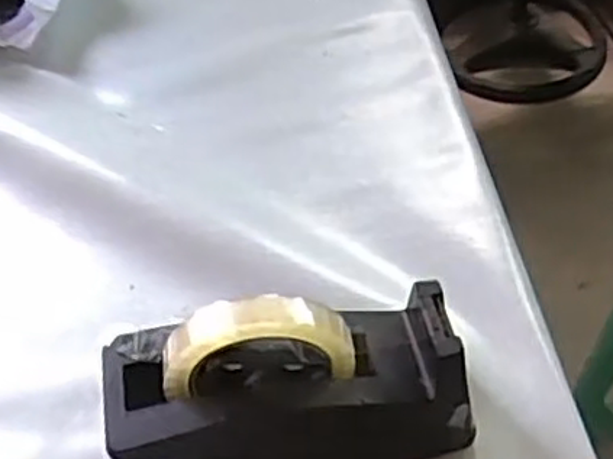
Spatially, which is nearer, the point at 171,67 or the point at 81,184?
the point at 81,184

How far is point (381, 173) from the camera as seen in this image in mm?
722

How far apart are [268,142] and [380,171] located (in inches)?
3.98

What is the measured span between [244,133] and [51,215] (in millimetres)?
172

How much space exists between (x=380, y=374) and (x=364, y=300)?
137 millimetres

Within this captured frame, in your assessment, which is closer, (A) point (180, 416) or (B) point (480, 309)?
(A) point (180, 416)

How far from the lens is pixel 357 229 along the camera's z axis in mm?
677

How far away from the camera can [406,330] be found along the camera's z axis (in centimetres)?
52.5

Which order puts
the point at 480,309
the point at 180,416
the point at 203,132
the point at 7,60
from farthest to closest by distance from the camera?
the point at 7,60
the point at 203,132
the point at 480,309
the point at 180,416

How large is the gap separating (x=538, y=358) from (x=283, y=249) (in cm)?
20.1

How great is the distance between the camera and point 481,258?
0.635m

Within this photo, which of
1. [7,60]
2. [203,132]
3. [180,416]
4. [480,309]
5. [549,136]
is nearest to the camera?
[180,416]

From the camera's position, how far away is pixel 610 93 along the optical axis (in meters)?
2.091

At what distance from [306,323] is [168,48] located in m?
0.459

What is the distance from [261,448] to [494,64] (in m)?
1.738

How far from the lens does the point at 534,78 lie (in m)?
2.085

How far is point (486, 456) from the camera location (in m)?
0.546

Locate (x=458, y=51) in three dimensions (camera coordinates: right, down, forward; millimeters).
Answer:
(363, -426, 2107)

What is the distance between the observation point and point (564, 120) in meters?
2.003

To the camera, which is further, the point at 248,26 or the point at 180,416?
the point at 248,26

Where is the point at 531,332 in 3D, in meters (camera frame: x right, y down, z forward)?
(0.150, 0.069, 0.595)

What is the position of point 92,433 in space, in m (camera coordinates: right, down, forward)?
(-0.136, 0.130, 0.587)

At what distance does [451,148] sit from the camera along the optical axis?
2.362ft
